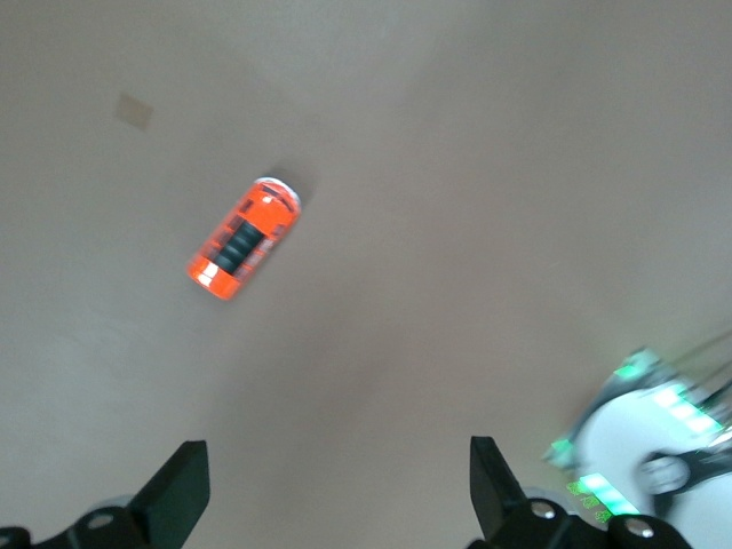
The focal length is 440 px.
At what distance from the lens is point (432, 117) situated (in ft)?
1.494

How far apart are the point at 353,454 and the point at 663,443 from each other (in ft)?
1.232

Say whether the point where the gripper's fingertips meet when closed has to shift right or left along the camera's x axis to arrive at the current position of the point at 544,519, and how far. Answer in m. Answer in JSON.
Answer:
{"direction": "right", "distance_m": 0.050}

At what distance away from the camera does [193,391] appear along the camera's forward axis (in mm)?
494

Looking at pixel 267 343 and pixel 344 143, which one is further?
pixel 267 343

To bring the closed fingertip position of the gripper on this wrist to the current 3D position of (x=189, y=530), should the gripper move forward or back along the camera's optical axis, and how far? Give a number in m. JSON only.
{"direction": "back", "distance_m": 0.032}

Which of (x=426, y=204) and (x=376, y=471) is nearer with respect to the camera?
(x=426, y=204)

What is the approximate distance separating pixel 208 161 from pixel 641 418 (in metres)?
0.602

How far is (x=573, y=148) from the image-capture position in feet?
1.613

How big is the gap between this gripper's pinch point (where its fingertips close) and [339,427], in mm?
394

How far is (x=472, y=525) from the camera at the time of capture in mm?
624

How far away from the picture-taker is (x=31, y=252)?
1.393 feet

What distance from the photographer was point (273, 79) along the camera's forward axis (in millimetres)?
420

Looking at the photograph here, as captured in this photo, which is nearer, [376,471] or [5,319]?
[5,319]

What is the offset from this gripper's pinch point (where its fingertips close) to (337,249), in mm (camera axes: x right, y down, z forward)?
(-24, -94, 313)

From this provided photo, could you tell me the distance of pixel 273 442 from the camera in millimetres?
529

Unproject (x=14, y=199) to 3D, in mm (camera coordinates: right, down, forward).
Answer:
(-331, -74, 409)

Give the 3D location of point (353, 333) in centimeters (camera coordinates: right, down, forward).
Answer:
(-1.8, 6.2, 50.8)

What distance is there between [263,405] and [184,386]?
90 mm

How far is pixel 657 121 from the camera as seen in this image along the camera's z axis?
0.500 metres

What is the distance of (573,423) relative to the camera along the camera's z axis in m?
0.606

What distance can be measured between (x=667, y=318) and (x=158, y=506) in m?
0.650

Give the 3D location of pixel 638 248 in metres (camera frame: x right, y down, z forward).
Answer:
(0.333, -0.038, 0.544)

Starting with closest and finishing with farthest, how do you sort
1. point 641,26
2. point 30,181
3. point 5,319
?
point 30,181, point 5,319, point 641,26

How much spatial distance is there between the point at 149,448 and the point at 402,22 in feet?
1.742

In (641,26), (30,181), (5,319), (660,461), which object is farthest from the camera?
(660,461)

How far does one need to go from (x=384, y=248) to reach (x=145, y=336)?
0.271m
